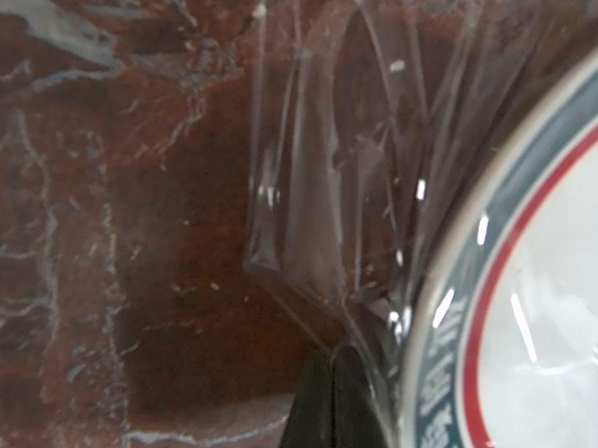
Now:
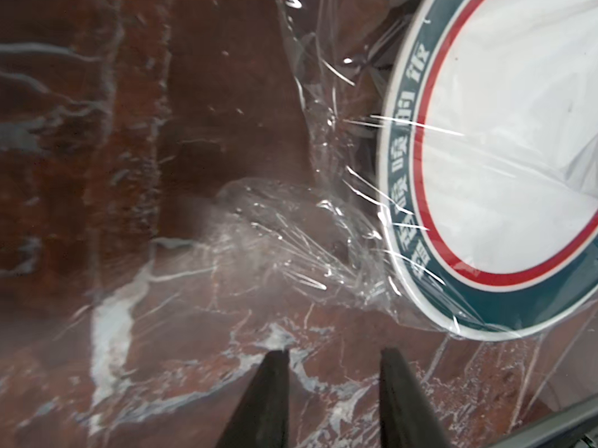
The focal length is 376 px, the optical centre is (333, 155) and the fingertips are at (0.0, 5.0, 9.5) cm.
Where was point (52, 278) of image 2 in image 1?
out of view
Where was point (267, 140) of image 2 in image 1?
[258, 315]
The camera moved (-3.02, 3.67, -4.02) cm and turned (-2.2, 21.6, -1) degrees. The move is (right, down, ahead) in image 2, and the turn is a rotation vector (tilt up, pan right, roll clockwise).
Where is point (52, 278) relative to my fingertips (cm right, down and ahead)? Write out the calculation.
In image 1: out of view, so can't triangulate
Depth: about 9.8 cm
Right of the camera: about -7.3 cm
Down from the camera: about 3.0 cm
Offset = (right, down, depth) - fingertips = (-7.3, 3.0, 9.8) - (0.0, 5.0, 9.5) = (-7.3, -2.0, 0.3) cm
Would the fingertips close on that exact spot? no
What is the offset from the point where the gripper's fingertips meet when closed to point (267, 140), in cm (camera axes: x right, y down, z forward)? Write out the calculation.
In image 1: (258, 315)
Lens distortion: small
Corrected for the turn = (258, 315) rotated by (2.2, -21.6, 1) degrees = (90, 320)
Disparity in y = 320 - 140 = 180 px
Pixels from centre = 320 - 155 = 165 px
Depth = (focal length * move down - pixels from centre * move ahead) / disparity = (376 * 3.67 - 165 * (-4.02)) / 180 = (1379.92 - (-663.3)) / 180 = 2043.22 / 180 = 11.4 cm
Right of the camera = (x - centre x) * depth / focal length = (267 - 333) * 11.4 / 376 = -2.0 cm
Down from the camera = (y - centre y) * depth / focal length = (140 - 155) * 11.4 / 376 = -0.5 cm
Offset = (right, down, depth) - fingertips = (-2.0, -0.5, 11.4) - (0.0, 5.0, 9.5) = (-2.0, -5.5, 1.9) cm
Would the fingertips close on that exact spot? no
